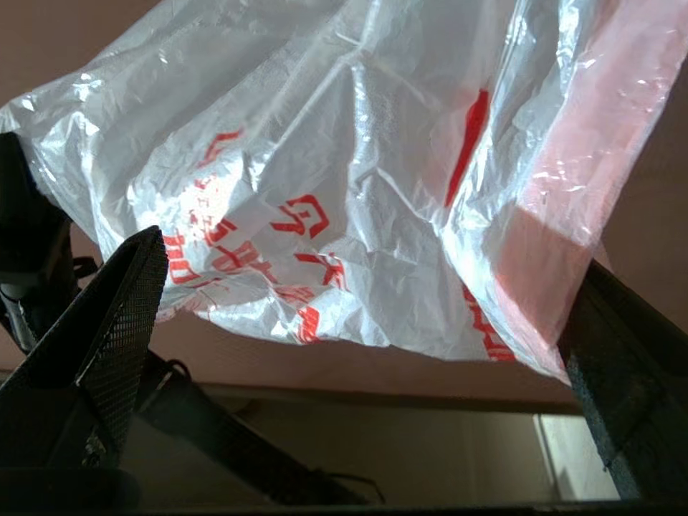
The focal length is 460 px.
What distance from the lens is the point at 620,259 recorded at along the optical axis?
2.194 ft

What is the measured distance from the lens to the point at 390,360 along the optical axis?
0.72m

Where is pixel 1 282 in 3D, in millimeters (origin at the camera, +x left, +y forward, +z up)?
(260, 331, -18)

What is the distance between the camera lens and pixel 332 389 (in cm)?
74.6

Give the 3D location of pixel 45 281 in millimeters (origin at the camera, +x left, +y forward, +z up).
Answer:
(233, 344, -18)

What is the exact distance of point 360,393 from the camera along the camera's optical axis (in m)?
0.74

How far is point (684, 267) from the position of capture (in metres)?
0.67

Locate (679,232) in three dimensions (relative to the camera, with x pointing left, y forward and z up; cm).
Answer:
(-45.0, 65.7, 3.4)

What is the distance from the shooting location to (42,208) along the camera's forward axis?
0.35 meters

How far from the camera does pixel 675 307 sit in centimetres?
69.1

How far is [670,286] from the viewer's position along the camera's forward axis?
678 millimetres

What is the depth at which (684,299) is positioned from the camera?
684 mm
